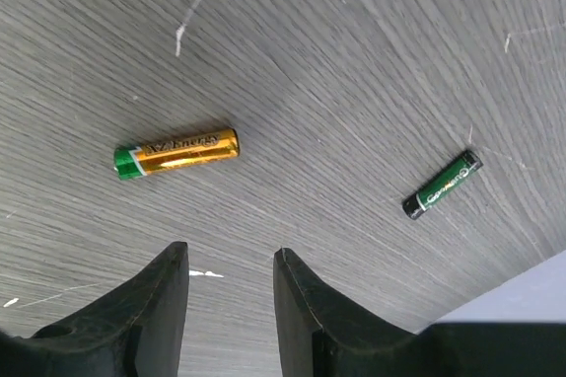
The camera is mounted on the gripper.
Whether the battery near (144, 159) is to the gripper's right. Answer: no
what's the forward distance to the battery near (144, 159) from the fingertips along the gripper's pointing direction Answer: ~0.022 meters
